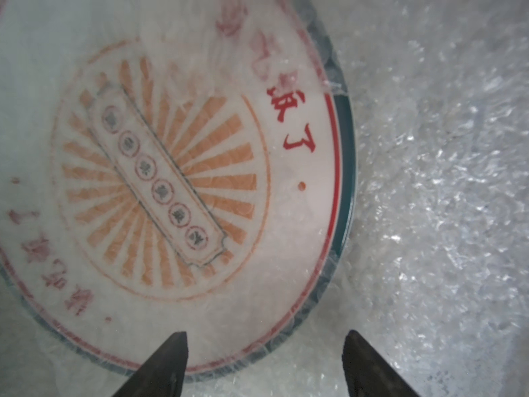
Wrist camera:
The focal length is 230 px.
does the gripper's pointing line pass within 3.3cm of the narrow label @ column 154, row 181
no

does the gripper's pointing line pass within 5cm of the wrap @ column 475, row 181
no

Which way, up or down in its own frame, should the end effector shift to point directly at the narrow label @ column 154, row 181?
Move up.

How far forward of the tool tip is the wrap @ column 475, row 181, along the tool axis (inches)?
0.6in in the pointing direction.

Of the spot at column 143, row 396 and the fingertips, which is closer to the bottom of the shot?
The spot at column 143, row 396 is closer to the bottom edge than the fingertips.

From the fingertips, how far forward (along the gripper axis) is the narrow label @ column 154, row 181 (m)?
About 0.034m along the axis.

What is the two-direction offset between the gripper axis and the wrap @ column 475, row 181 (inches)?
Shift 3.0in to the right and 2.3in up.

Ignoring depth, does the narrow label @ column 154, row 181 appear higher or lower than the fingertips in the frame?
In the frame, the narrow label @ column 154, row 181 appears higher than the fingertips.

